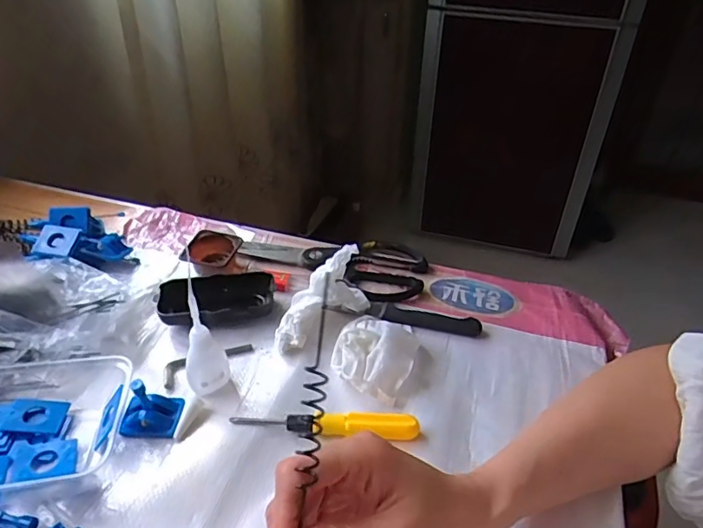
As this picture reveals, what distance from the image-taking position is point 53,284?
51.9cm

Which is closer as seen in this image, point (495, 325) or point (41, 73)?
point (495, 325)

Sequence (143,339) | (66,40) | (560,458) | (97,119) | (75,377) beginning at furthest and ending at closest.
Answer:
1. (97,119)
2. (66,40)
3. (143,339)
4. (75,377)
5. (560,458)

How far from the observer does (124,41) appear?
3.275ft

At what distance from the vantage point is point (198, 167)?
1.227 m

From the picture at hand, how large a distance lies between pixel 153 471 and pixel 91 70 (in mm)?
907

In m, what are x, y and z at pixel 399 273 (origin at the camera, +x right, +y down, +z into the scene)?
(0.052, 0.011, 0.574)

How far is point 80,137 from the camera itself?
1123mm

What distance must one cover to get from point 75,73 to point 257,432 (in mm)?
928

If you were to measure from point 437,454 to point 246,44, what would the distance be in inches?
49.24

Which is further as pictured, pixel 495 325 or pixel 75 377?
pixel 495 325

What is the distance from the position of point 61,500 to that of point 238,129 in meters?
1.177

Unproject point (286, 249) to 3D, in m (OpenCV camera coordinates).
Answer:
(-0.073, -0.016, 0.597)

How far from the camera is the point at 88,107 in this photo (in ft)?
3.563

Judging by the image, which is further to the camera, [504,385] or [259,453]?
[504,385]

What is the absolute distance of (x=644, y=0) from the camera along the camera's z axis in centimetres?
217.2

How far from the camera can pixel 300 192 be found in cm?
177.6

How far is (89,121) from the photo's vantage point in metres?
1.106

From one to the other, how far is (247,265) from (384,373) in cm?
21.6

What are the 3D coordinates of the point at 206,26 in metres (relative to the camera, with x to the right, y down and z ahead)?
(-0.315, -0.517, 1.158)

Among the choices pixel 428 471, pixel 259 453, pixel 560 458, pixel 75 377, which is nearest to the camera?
pixel 428 471

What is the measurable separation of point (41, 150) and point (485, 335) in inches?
40.74

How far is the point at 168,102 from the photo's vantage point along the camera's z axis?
110.2 cm
